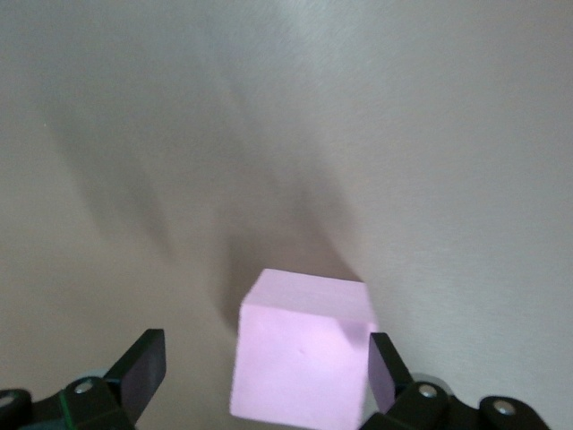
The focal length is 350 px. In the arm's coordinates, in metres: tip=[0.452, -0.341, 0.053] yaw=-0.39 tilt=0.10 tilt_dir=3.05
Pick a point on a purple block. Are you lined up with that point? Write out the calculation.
Purple block: at (307, 326)
Spot straight below the gripper: (268, 347)
Gap right in the picture ≈ 0.019 m
Gap up in the picture ≈ 0.011 m
Picture right, in the arm's axes = (cos(yaw), sin(yaw)) = (cos(-0.39), sin(-0.39)) = (0.925, -0.380)
Picture up, in the arm's axes = (-sin(yaw), cos(yaw)) = (0.380, 0.925)
Move = gap right × picture right + gap up × picture up = 0.019 × (0.925, -0.380) + 0.011 × (0.380, 0.925) = (0.022, 0.003) m
Target = tip + move = (0.452, -0.341) + (0.022, 0.003) = (0.474, -0.338) m
Distance to move = √(0.022² + 0.003²) = 0.022 m
Lined up (within 0.02 m)? 0.022 ≥ 0.02, so no
